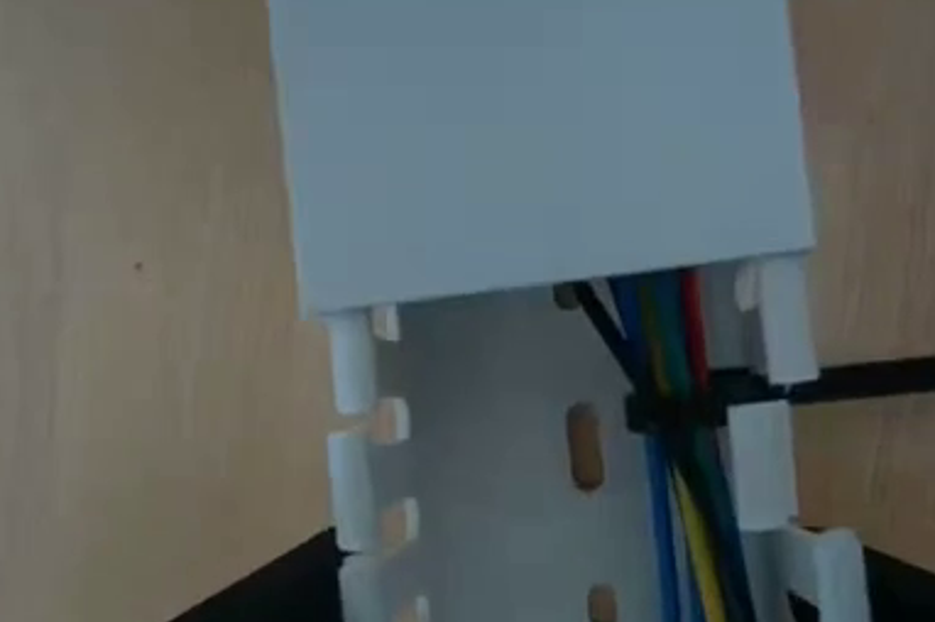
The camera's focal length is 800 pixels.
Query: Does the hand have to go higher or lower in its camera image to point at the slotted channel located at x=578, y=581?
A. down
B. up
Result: A
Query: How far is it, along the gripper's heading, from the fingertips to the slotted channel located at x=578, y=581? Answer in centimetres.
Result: 1.1cm
